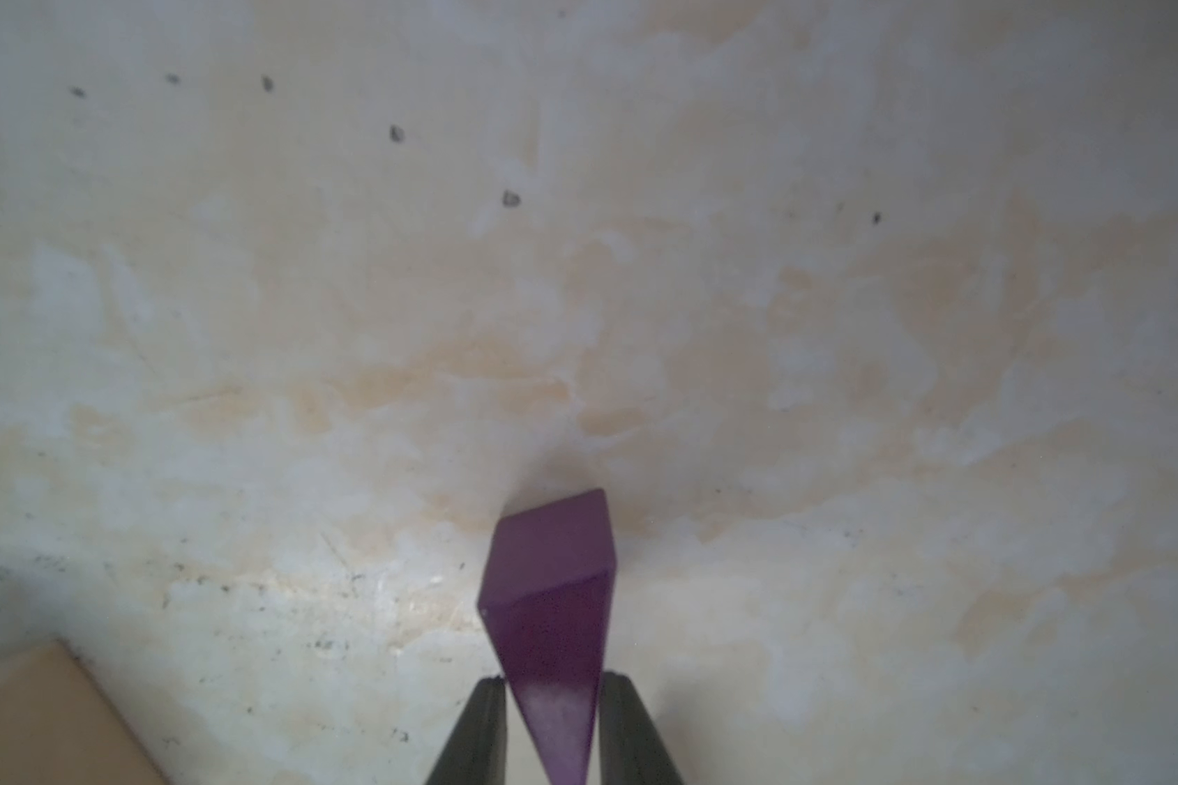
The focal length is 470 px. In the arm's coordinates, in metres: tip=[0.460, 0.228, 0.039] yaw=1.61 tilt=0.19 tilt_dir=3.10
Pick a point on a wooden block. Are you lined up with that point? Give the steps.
Wooden block: pixel (15, 741)
Going straight down, the gripper lands at: (561, 673)
Error right in the image ~ -0.119 m
Error up in the image ~ -0.019 m
Image right, in the arm's axes = (cos(yaw), sin(yaw)) = (cos(1.61), sin(1.61)) = (-0.039, 0.999)
Image up, in the arm's axes = (-sin(yaw), cos(yaw)) = (-0.999, -0.039)
Move = error right * image right + error up * image up = -0.119 * (-0.039, 0.999) + (-0.019) * (-0.999, -0.039) = (0.024, -0.118) m
New position = tip + move = (0.460, 0.228) + (0.024, -0.118) = (0.484, 0.110) m
Length of the move = sqrt(0.024**2 + (-0.118)**2) = 0.120 m
Lined up (within 0.02 m)? 0.120 >= 0.02, so no
